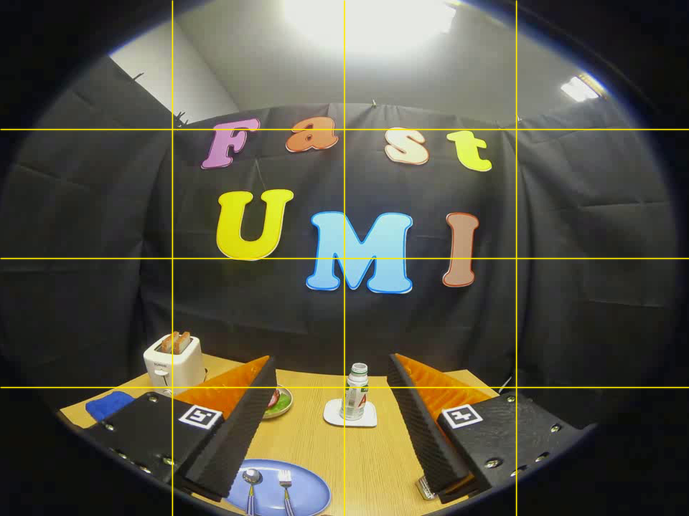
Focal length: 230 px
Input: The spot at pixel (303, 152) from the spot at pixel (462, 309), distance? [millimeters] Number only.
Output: 850
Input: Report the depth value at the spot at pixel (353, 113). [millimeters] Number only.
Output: 771
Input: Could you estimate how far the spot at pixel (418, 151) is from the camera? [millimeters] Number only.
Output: 760
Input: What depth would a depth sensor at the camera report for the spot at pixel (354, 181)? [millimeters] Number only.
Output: 758
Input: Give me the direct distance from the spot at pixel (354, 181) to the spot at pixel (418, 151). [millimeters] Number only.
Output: 290
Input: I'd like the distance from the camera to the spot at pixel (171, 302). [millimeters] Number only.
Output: 769
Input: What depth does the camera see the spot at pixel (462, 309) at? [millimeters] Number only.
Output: 727
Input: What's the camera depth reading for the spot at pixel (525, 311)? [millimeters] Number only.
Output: 683
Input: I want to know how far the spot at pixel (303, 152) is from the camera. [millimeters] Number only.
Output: 774
